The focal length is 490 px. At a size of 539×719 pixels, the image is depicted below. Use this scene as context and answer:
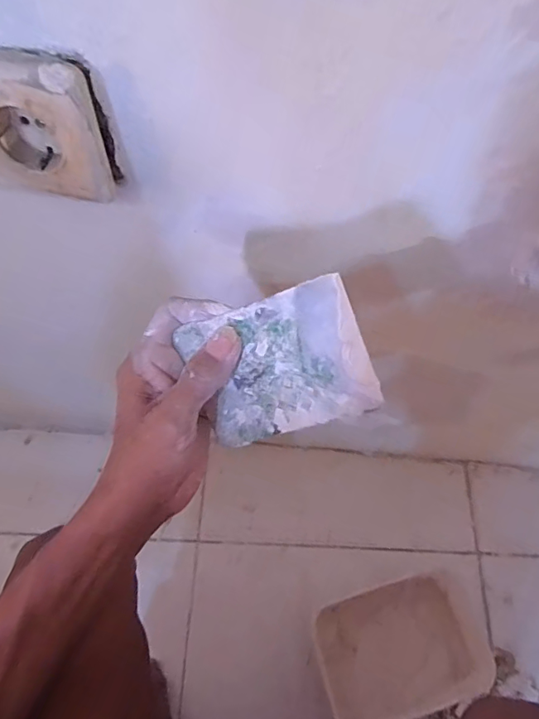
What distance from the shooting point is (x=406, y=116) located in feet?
0.87

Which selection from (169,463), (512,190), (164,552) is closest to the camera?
(169,463)

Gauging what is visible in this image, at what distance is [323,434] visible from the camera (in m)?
0.80

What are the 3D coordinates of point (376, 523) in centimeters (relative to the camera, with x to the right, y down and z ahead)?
(16.2, 25.0, 74.7)

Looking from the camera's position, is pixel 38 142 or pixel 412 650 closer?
pixel 38 142

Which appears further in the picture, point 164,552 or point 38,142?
point 164,552

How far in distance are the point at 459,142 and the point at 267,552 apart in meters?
0.60

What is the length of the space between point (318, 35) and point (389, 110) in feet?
0.18

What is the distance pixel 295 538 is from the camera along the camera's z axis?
2.399 ft

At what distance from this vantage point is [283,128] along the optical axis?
0.27 meters

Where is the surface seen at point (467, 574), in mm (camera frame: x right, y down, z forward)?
(275, 299, 684)

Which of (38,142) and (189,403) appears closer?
(189,403)

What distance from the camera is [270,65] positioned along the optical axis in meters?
0.24

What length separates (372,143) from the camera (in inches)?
11.06

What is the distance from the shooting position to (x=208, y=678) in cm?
63.8

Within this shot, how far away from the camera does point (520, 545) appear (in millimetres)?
695

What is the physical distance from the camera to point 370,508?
757 millimetres

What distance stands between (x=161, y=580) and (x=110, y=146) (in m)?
0.61

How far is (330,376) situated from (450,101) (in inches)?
6.12

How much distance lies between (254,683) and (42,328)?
70.2 cm

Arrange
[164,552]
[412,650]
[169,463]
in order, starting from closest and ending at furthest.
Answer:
[169,463]
[412,650]
[164,552]

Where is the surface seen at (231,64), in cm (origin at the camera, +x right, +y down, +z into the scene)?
(-1.9, -14.6, 24.4)

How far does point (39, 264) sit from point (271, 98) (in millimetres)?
747
